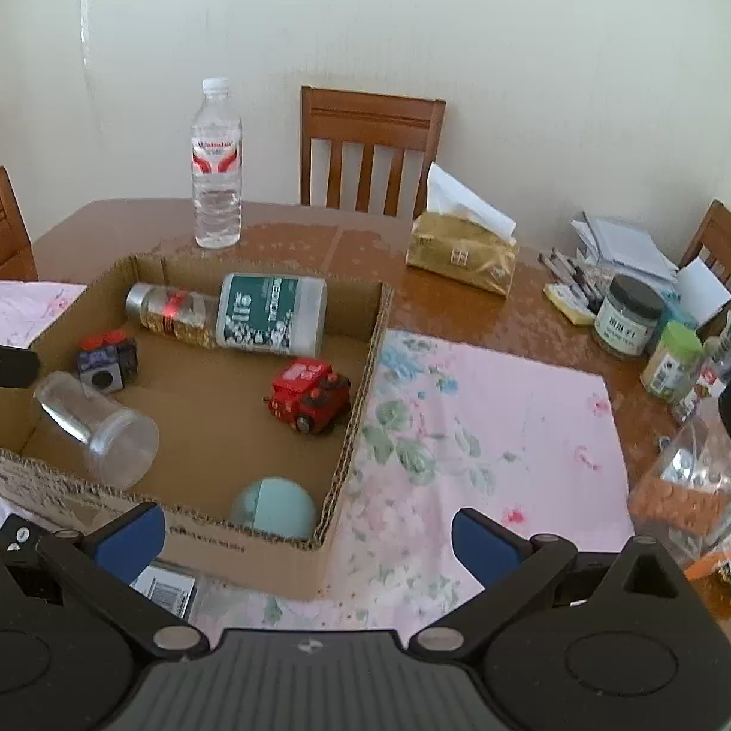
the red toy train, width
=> Around 1.9 inches.
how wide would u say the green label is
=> Around 2.1 inches.
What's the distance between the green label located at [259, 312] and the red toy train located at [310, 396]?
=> Around 3.6 inches.
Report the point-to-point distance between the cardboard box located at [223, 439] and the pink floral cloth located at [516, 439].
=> Around 9.0 inches.
